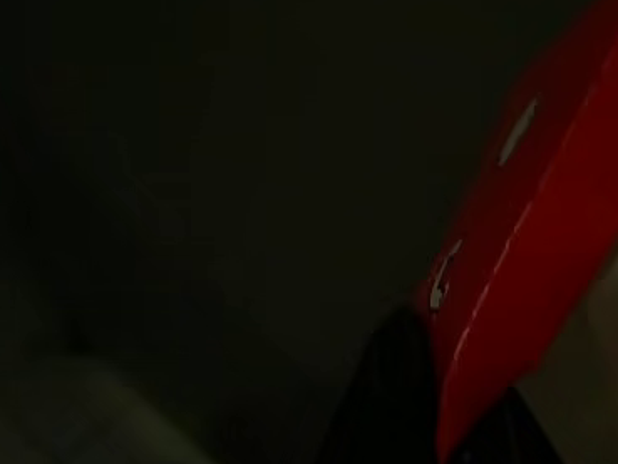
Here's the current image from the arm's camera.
please estimate depth for point column 556, row 258
Measure in cm. Leave out the unit.
6.8
please estimate depth for point column 448, row 350
Measure in cm. Leave out the unit.
7.5
please estimate depth for point column 590, row 114
Measure in cm. Leave out the unit.
6.3
